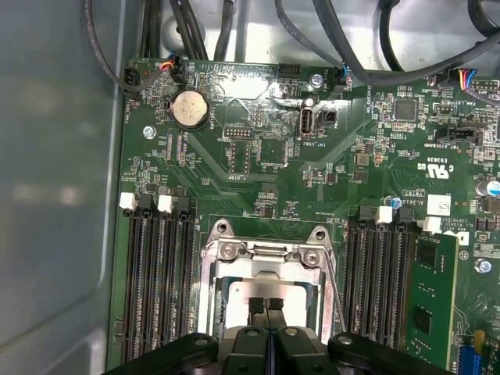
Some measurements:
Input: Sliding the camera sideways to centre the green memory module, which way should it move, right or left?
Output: right
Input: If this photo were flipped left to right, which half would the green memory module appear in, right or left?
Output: left
